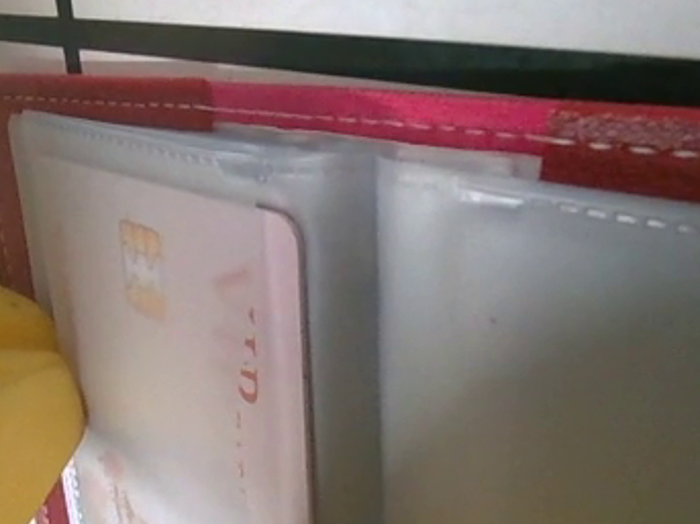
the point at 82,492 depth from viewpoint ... 5.0 inches
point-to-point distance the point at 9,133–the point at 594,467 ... 3.7 inches
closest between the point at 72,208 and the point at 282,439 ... the point at 282,439
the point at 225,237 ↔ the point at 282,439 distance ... 0.9 inches
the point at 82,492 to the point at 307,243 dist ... 3.0 inches
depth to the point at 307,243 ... 2.9 inches
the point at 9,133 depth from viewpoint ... 4.6 inches
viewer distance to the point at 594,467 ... 2.6 inches
